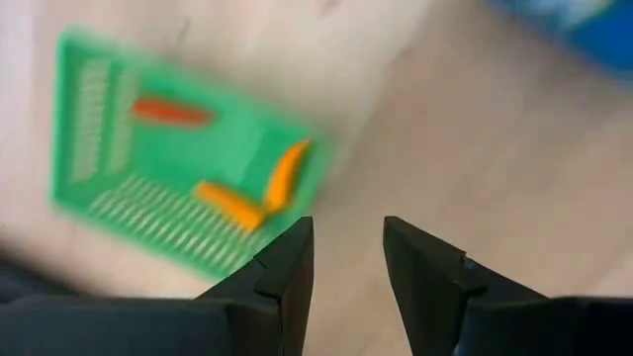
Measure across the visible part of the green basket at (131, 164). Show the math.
Real size ≈ 11.2 cm
Edge pixels: (132, 240), (203, 80)
Size in the image = √((203 − 132)² + (240 − 80)²) = 175 px
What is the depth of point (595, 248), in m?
0.206
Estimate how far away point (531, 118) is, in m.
0.186
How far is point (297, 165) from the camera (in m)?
0.216
